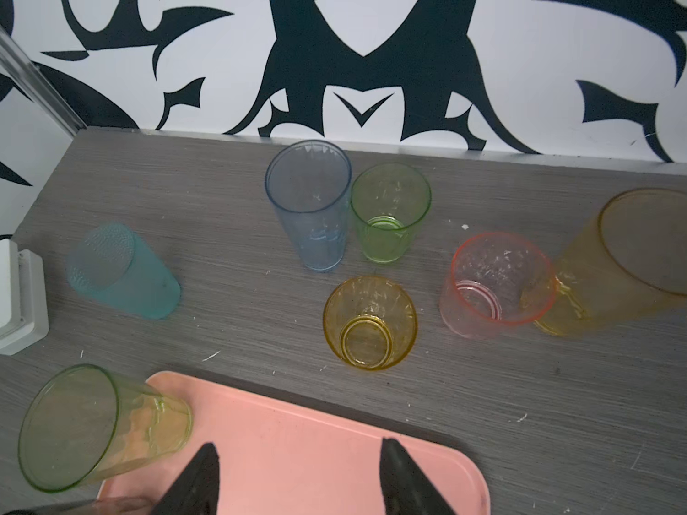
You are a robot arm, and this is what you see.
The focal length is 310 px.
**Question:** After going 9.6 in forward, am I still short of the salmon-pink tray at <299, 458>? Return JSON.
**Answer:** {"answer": false}

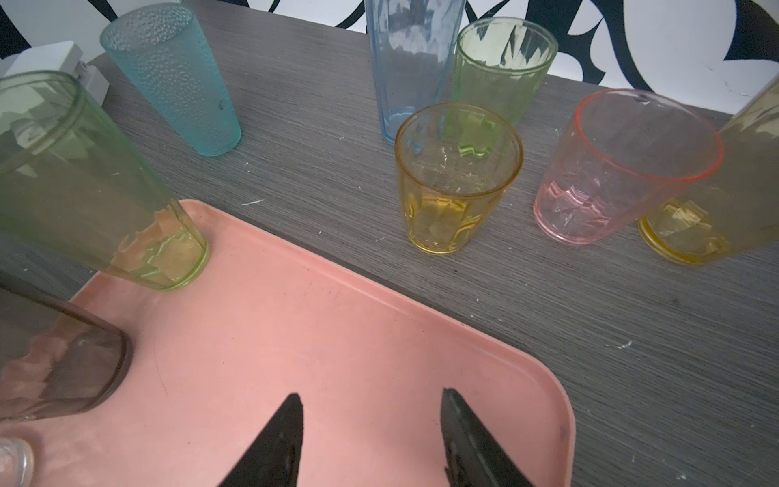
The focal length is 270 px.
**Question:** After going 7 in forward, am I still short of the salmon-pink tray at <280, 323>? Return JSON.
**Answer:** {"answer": false}

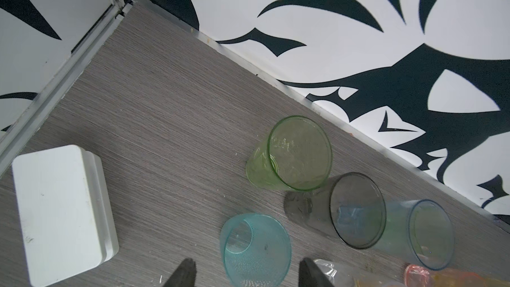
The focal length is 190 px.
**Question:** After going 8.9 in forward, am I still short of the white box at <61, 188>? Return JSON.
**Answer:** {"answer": false}

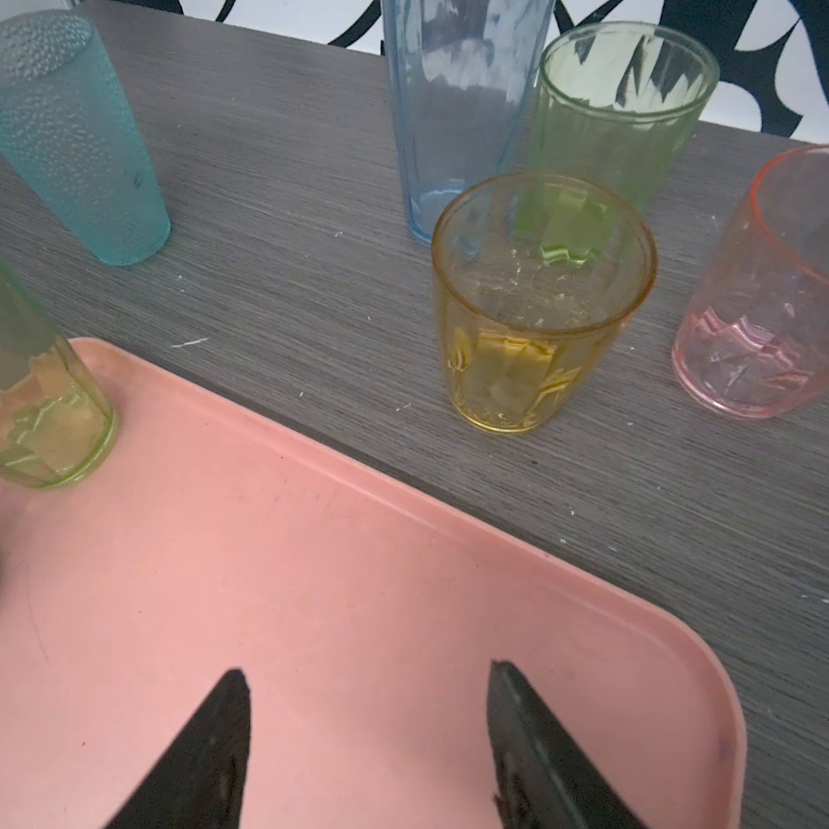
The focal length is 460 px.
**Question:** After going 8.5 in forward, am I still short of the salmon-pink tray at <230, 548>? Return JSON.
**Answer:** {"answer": false}

